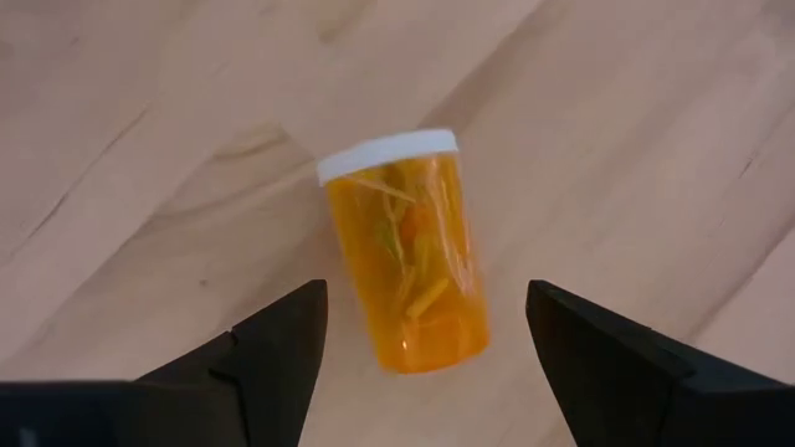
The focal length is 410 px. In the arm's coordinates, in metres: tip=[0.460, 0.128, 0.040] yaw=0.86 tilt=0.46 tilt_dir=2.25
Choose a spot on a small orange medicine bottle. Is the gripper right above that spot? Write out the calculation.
Small orange medicine bottle: at (404, 263)
Where the gripper would land: (429, 293)
Offset right in the image ≈ -0.007 m
Offset up in the image ≈ 0.008 m
Image right, in the arm's axes = (cos(yaw), sin(yaw)) = (cos(0.86), sin(0.86)) = (0.652, 0.758)
Image up, in the arm's axes = (-sin(yaw), cos(yaw)) = (-0.758, 0.652)
Move = offset right × image right + offset up × image up = -0.007 × (0.652, 0.758) + 0.008 × (-0.758, 0.652) = (-0.011, 0.000) m
Goal = tip + move = (0.460, 0.128) + (-0.011, 0.000) = (0.449, 0.128) m
Length of the move = √((-0.011)² + 0.000²) = 0.011 m
Lined up (within 0.02 m)? 0.011 < 0.02, so yes
